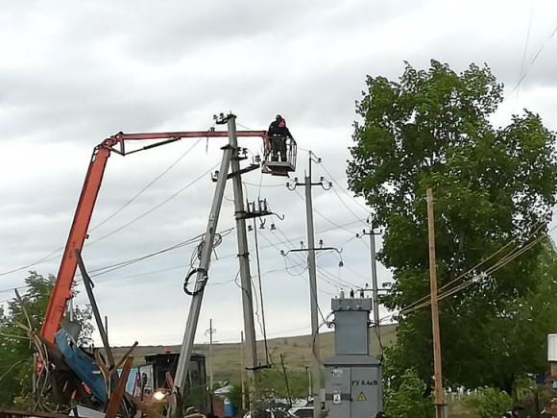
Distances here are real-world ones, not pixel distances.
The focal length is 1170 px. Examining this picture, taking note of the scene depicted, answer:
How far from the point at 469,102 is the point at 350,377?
10392mm

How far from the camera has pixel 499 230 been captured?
39.4m

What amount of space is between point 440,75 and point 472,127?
2277 mm

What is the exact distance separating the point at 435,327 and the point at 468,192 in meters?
7.55

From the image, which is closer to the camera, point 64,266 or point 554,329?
point 64,266

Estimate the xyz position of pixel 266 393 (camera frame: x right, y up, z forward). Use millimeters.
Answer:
(-327, -5059, 31985)

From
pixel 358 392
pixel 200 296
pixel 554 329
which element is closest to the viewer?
pixel 200 296

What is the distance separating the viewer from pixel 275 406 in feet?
100

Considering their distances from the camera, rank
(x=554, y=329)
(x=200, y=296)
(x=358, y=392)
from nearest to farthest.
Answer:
(x=200, y=296) → (x=358, y=392) → (x=554, y=329)

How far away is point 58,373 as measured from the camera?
20859mm

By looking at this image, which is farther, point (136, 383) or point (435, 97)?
point (435, 97)

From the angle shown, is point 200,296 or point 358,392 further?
point 358,392

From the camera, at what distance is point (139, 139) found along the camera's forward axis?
93.8 ft

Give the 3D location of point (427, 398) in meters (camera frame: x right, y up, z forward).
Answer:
(5.39, -6.83, 42.20)

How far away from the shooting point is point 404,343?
3974cm

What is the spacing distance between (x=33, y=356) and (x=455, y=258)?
823 inches

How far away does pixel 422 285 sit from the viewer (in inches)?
1507

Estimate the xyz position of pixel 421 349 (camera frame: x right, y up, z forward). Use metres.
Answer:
(4.79, -4.71, 39.37)

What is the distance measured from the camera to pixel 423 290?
38.4 metres

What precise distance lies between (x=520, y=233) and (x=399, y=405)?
7.39 metres

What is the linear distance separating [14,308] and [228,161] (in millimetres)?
45016

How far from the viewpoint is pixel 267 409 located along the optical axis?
3016 cm

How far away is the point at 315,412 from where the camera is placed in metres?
34.5
